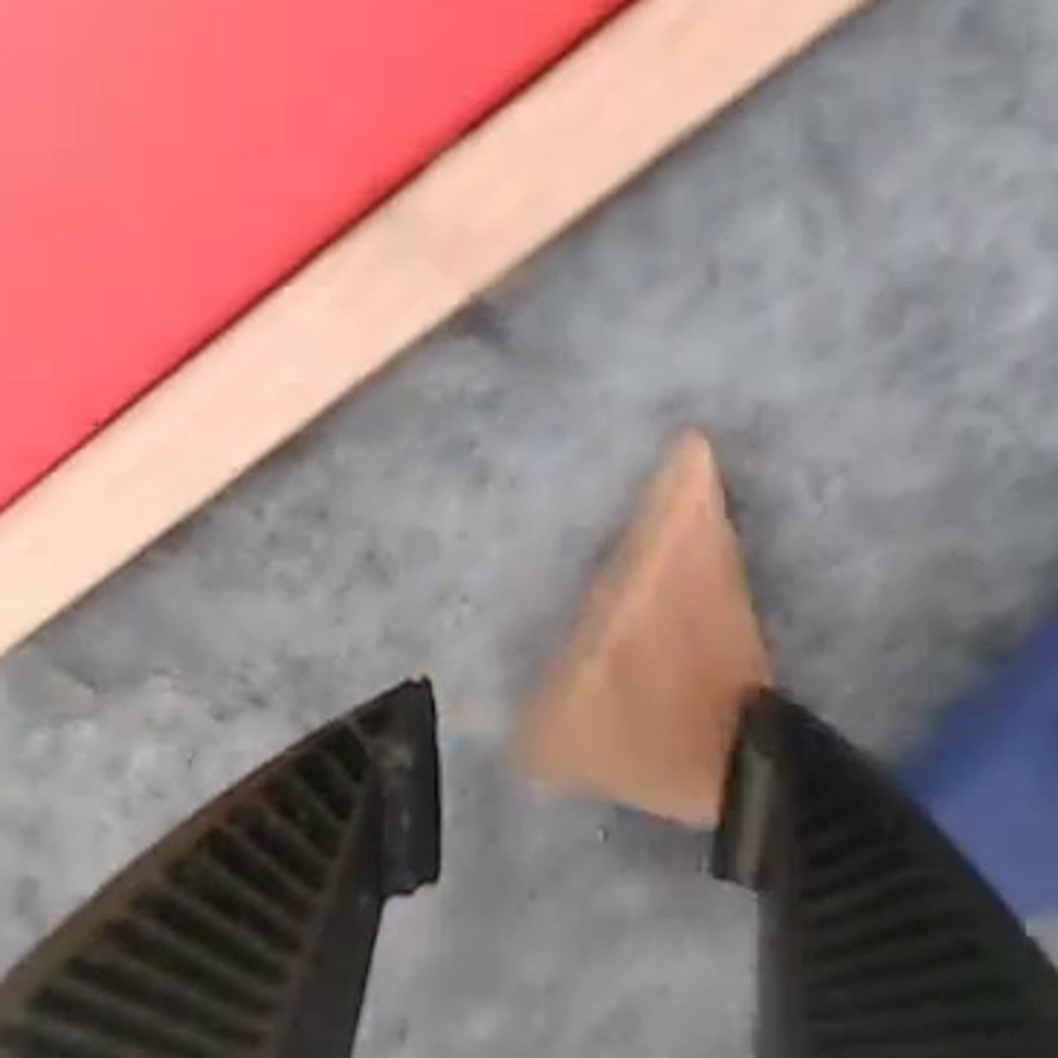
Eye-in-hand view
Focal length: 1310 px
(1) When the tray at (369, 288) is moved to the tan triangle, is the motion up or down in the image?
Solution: Down.
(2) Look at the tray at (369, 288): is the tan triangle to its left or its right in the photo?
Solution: Right.
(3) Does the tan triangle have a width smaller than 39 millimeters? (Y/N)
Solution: Y.
